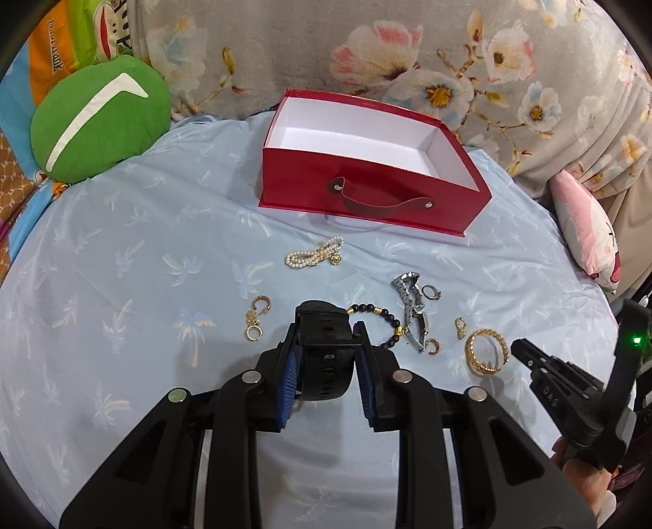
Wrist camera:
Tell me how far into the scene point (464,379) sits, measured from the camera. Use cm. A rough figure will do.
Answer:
Looks like 21cm.
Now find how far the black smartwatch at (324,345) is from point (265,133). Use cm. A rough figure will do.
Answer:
Somewhere around 46cm.
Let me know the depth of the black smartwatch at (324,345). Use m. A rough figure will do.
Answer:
That's 0.10m.
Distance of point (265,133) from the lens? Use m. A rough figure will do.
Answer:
Roughly 0.44m.
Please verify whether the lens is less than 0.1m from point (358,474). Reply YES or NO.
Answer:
NO
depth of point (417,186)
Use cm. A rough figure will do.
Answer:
The depth is 30cm.
